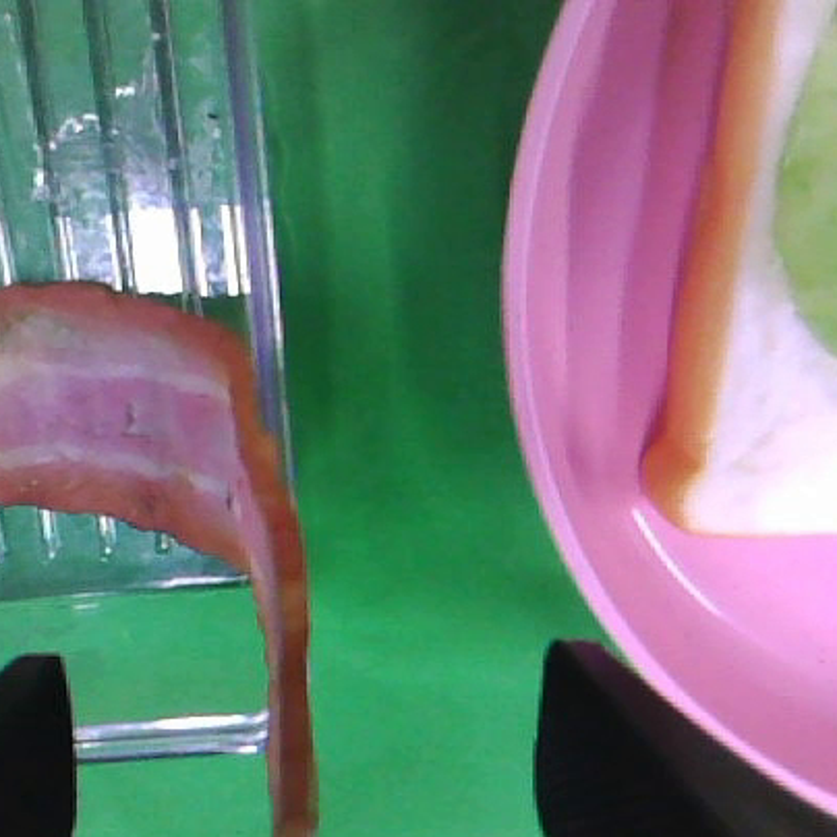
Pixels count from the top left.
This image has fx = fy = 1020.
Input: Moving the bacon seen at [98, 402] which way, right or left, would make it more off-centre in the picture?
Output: left
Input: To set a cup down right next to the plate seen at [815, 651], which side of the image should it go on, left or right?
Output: right
